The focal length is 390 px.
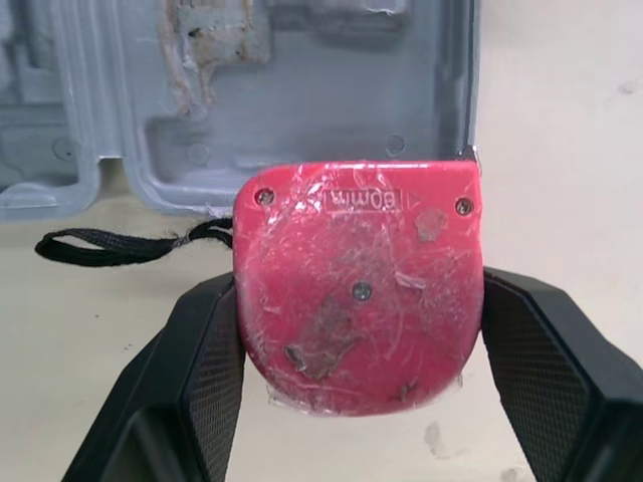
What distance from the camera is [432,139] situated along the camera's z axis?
0.15m

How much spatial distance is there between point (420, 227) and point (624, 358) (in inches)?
1.71

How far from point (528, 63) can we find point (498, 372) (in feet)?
0.42

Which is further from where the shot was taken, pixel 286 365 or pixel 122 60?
pixel 122 60

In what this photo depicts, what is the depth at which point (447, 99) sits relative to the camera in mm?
144

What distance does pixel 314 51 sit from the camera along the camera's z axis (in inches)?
5.50

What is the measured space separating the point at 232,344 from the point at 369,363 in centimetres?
3.0

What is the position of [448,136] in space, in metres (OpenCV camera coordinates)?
(0.046, -0.039, 0.147)

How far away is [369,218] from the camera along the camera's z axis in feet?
0.29

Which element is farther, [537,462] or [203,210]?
[203,210]

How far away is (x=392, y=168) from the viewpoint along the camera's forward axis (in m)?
0.09

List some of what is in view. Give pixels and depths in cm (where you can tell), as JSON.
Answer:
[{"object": "red tape measure", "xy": [356, 271], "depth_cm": 8.7}, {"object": "grey tool case", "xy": [120, 130], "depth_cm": 12.8}, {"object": "desk", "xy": [564, 151]}]

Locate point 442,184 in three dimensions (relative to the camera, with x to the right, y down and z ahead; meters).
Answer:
(0.027, -0.013, 0.091)

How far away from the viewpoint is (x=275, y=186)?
89 millimetres

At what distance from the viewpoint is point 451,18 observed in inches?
5.42

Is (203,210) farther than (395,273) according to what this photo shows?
Yes

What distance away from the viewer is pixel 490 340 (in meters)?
0.09
